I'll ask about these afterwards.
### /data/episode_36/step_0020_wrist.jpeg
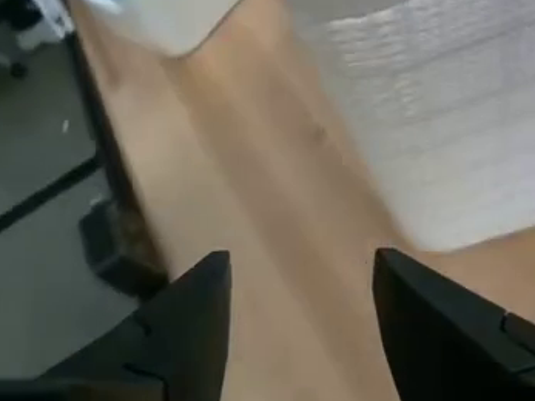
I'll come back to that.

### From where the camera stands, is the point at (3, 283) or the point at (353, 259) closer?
That's the point at (353, 259).

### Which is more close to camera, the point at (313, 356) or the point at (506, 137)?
The point at (506, 137) is closer.

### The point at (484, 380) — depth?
6.6 cm from the camera.

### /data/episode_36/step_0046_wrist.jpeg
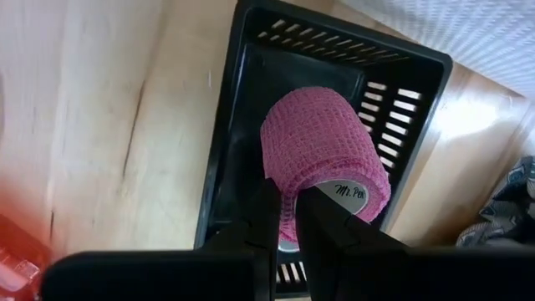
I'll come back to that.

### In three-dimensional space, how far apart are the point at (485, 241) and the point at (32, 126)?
The distance is about 36.5 cm.

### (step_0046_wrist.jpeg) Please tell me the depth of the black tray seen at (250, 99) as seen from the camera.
The depth is 17.2 cm.

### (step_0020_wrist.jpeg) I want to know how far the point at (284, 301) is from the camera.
Its depth is about 30.3 cm.

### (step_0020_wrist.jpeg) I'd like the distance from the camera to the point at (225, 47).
42.8 cm or so.

